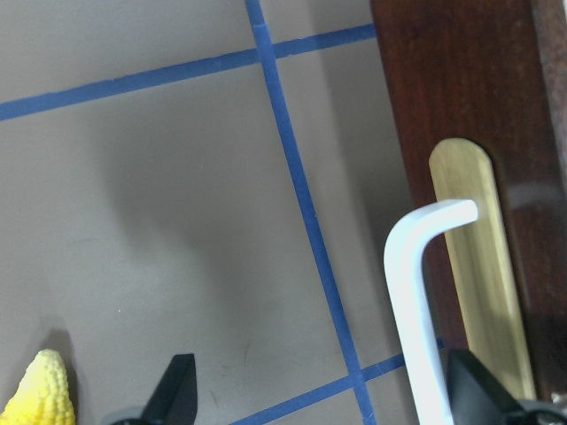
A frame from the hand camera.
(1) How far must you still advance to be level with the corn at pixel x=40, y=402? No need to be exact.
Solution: Roughly 6cm.
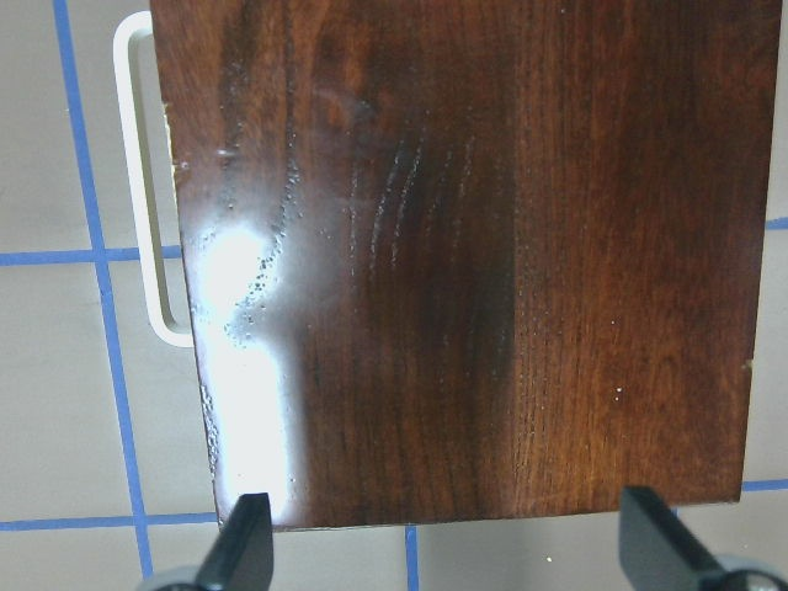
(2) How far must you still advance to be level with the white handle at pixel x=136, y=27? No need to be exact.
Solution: Roughly 16cm.
